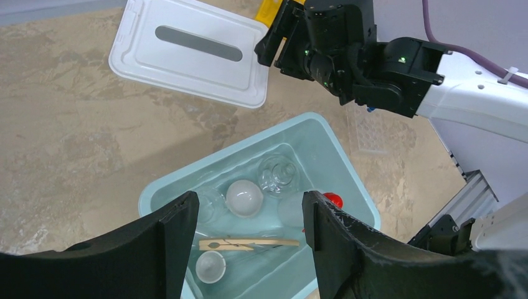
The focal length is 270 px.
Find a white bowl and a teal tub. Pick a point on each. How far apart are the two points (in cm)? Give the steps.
White bowl: pixel (245, 196), depth ≈ 46.4 cm
Teal tub: pixel (272, 273), depth ≈ 44.3 cm
Gap in the image plane ≈ 13.4 cm
Depth gap = 46.4 - 44.3 = 2.1 cm
Total distance = sqrt(gap in the image plane^2 + depth gap^2) = sqrt(13.4^2 + 2.1^2) = 13.6 cm
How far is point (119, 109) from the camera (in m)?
0.453
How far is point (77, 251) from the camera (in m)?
0.067
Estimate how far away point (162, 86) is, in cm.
48.7
